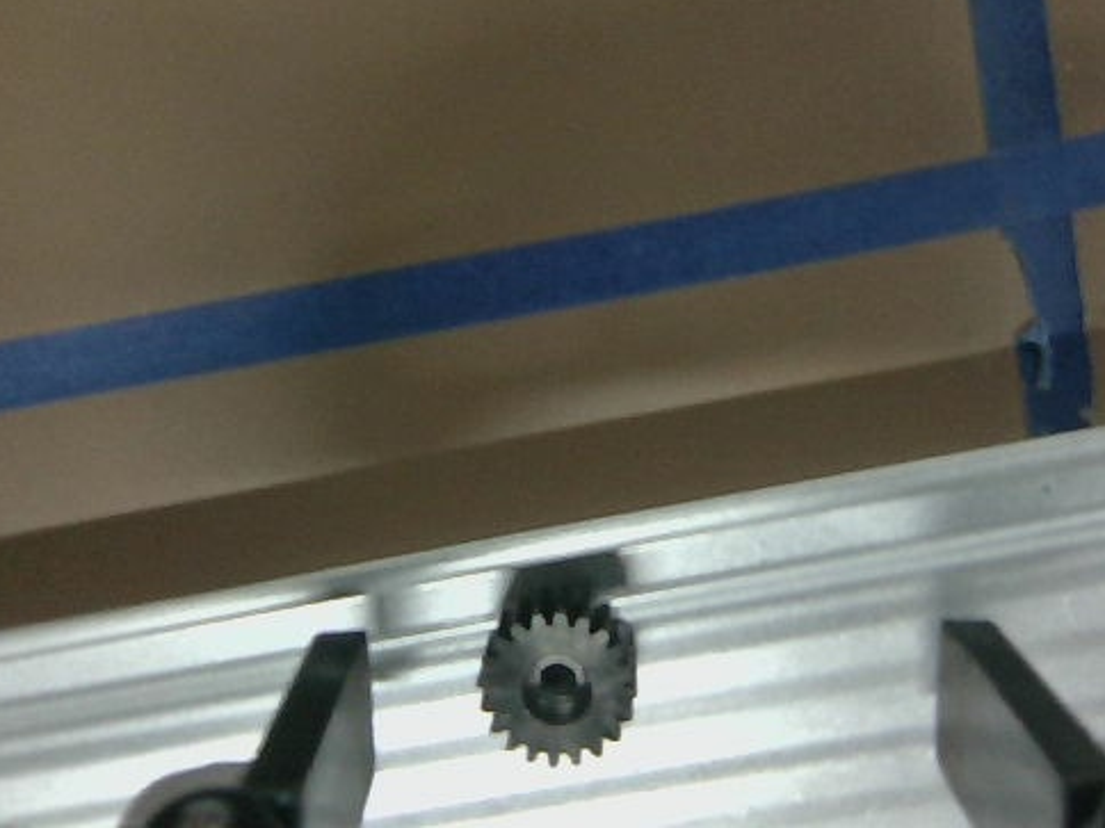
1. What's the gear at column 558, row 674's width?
20 millimeters
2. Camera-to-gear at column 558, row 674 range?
146 millimeters
